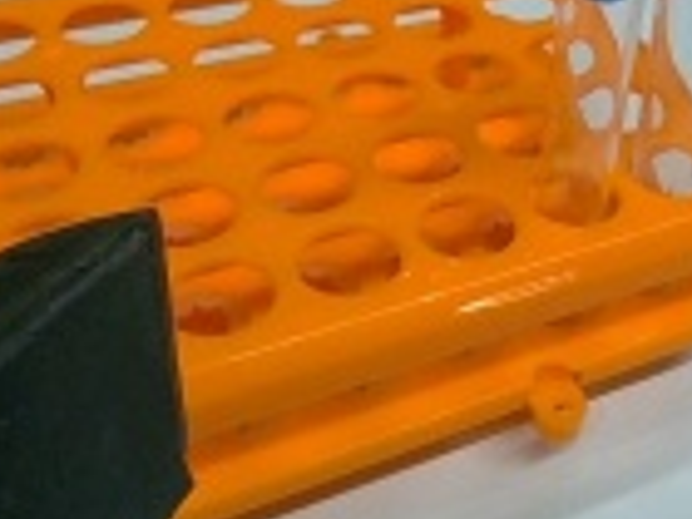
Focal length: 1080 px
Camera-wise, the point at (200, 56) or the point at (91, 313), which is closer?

The point at (91, 313)

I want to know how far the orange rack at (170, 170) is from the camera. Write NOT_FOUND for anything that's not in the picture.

21.2 centimetres

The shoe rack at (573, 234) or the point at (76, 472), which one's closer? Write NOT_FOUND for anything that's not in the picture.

NOT_FOUND

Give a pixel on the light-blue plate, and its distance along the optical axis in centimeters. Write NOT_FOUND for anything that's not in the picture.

NOT_FOUND

